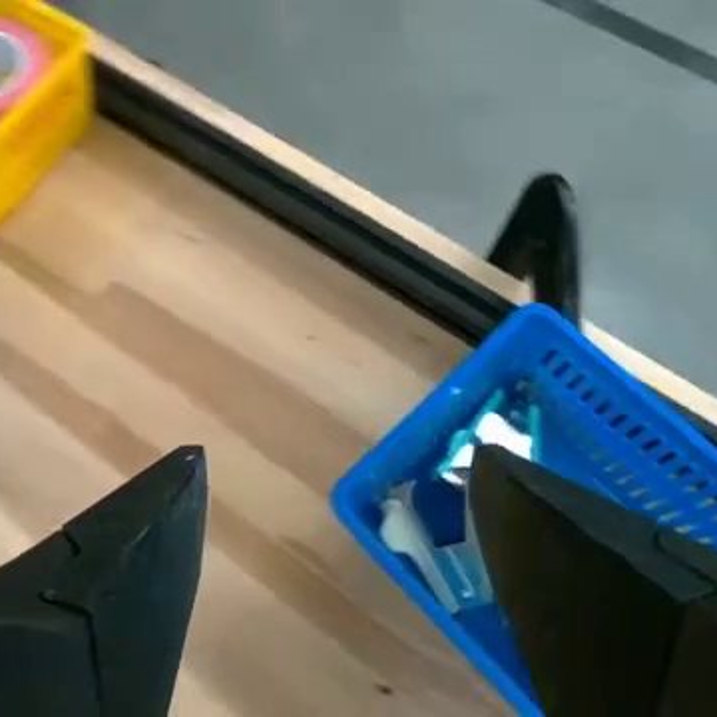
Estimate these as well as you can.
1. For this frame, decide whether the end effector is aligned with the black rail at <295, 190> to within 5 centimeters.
yes
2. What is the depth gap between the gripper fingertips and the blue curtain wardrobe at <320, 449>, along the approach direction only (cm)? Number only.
not in view
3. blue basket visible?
yes
